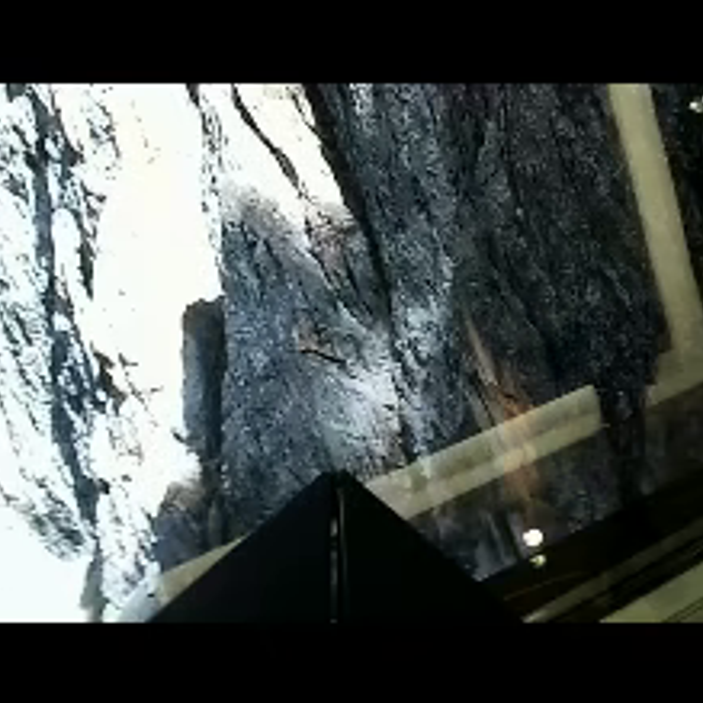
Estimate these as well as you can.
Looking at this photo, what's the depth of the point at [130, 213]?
401 mm
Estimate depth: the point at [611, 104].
504 mm
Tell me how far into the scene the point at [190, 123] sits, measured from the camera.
412 mm
